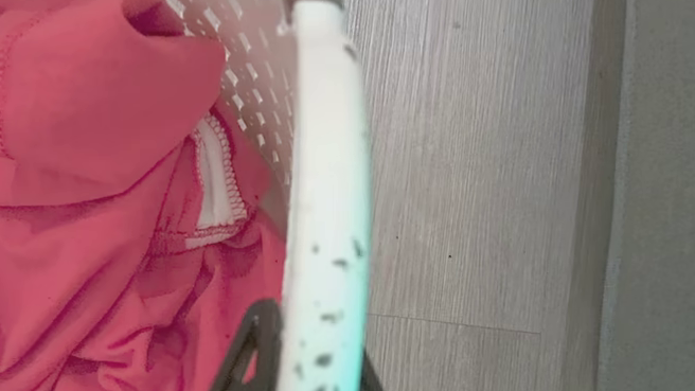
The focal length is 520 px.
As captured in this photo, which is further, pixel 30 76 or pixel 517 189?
pixel 517 189

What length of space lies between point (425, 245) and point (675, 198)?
8.87 inches

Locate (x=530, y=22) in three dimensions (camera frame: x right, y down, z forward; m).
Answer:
(0.166, -0.157, 0.512)

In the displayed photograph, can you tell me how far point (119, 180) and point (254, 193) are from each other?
0.056 m

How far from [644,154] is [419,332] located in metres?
0.235

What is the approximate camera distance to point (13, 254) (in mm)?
160

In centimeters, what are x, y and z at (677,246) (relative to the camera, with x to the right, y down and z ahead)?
(15.7, 2.5, 26.7)

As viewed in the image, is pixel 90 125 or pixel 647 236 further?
pixel 647 236

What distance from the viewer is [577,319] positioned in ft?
1.527

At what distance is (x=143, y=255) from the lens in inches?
7.22

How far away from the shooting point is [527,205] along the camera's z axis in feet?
1.585

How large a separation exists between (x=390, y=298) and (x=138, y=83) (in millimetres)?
356

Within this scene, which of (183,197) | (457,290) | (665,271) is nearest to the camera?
(183,197)

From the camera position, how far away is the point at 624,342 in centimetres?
29.8

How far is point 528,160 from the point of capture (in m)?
0.489

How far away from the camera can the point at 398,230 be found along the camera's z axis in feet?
1.563

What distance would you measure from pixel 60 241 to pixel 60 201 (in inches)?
0.57

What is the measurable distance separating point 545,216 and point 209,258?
14.20 inches

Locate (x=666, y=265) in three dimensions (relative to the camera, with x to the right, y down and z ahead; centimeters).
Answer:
(15.6, 3.5, 27.2)

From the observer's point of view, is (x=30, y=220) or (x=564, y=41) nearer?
(x=30, y=220)

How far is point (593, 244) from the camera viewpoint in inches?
18.74

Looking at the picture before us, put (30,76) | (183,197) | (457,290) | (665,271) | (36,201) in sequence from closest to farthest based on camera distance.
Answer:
(30,76) < (36,201) < (183,197) < (665,271) < (457,290)

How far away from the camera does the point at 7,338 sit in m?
0.161
